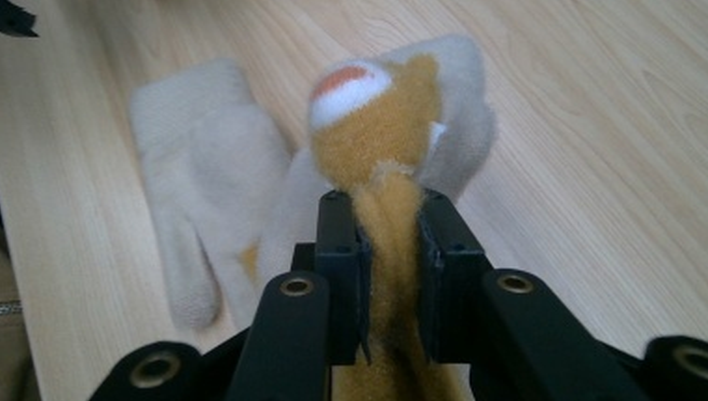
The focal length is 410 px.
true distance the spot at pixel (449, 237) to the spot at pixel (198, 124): 206 mm
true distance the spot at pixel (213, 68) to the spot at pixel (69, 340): 181 mm
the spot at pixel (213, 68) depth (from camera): 262 mm
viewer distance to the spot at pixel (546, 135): 261 mm
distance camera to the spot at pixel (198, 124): 243 mm
